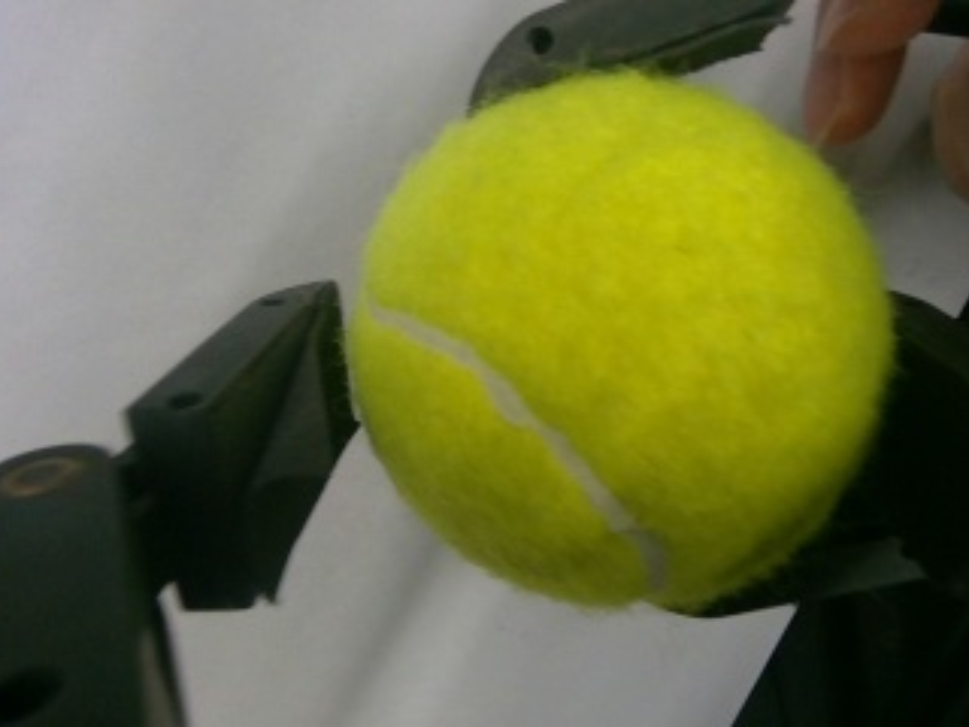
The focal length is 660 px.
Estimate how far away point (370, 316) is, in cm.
7.9
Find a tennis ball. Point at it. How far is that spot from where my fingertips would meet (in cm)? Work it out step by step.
Where the fingertips would meet: pixel (583, 335), depth ≈ 10.8 cm
Tennis ball: pixel (619, 346), depth ≈ 6.8 cm
Ahead = object depth - fingertip depth = 6.8 - 10.8 = -4.0 cm
Right of the fingertips ≈ 0.2 cm
Down from the fingertips ≈ 0.3 cm
Distance = √(ahead² + right² + down²) = √((-4.0)² + 0.2² + 0.3²) = 4.0 cm
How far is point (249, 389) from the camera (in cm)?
7.7
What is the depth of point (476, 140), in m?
0.08
